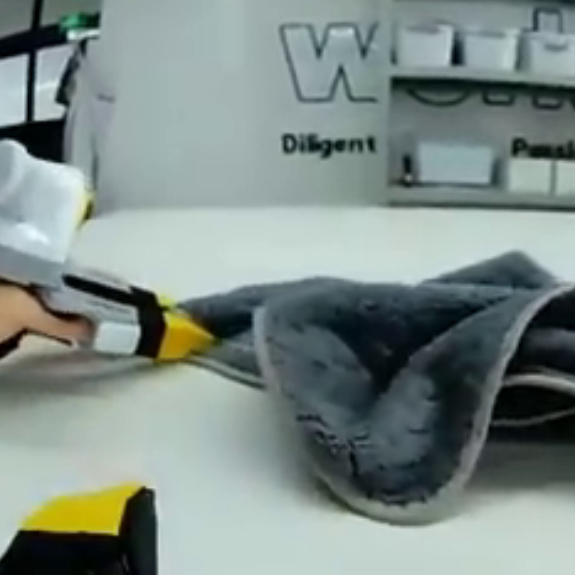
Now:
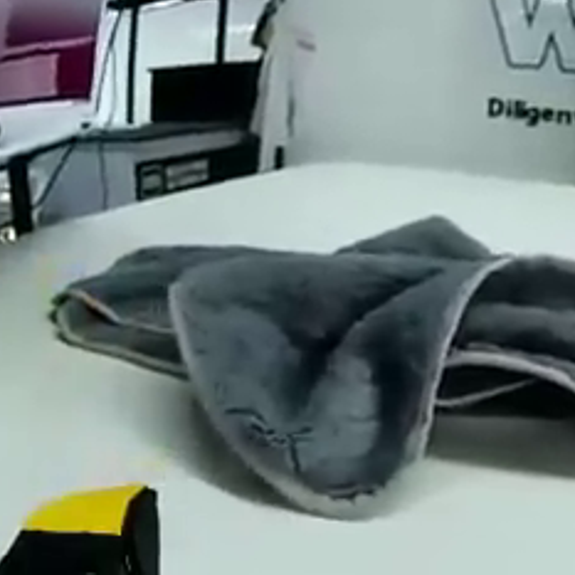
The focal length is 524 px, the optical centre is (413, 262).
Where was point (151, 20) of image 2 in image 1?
out of view
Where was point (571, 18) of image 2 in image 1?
[359, 48]
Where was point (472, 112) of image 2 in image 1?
[267, 150]
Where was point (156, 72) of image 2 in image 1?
out of view
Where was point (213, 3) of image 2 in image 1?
[23, 60]
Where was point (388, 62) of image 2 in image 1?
[184, 109]
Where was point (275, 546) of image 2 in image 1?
[3, 473]
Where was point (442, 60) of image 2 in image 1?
[236, 101]
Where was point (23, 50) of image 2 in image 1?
out of view
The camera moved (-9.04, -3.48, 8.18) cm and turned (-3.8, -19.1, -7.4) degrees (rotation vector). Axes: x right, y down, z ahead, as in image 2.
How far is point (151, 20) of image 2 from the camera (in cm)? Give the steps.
Match in image 1: out of view, so can't triangulate
Depth by eye ~ 378.7 cm
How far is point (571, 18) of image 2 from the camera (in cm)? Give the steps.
Match in image 1: (359, 48)
Lens distortion: too large to triangulate
Depth by eye ~ 251.3 cm
